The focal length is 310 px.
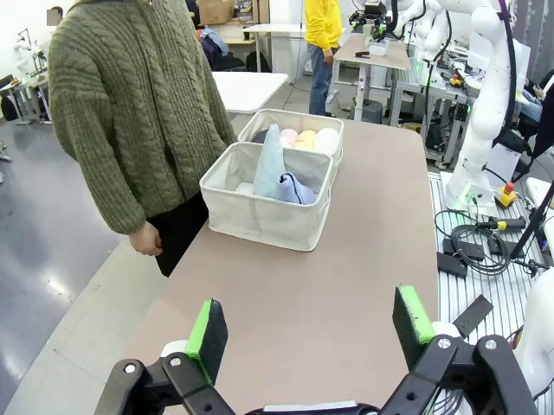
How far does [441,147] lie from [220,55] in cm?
249.6

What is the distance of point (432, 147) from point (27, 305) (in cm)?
342.8

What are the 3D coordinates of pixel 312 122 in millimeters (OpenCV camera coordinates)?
(121, -287, 979)

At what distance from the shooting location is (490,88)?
77.5 centimetres

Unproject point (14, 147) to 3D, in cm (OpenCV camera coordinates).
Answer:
(-370.3, -91.1, 327.9)

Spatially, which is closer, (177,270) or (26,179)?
(177,270)

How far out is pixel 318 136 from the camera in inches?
37.33

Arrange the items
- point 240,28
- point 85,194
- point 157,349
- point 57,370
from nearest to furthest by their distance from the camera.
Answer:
1. point 157,349
2. point 57,370
3. point 85,194
4. point 240,28

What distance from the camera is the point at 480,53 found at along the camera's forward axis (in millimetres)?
2098

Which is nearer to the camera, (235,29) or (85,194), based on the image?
(85,194)

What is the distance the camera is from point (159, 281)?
1.72 metres

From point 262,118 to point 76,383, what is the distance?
1533 mm

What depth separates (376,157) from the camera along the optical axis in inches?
40.36

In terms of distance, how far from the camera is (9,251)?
1893mm

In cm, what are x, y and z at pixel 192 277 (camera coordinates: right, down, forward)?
(-18.4, 14.6, 67.3)

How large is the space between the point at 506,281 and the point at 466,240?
0.20 metres

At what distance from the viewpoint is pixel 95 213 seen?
2.21 metres

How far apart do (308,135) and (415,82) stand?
1854 millimetres

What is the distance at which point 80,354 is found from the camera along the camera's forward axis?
132.3 cm

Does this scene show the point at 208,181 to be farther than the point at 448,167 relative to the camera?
No

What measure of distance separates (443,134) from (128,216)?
2.78 meters

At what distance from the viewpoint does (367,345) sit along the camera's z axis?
1.787 feet

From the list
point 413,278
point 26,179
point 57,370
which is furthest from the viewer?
point 26,179
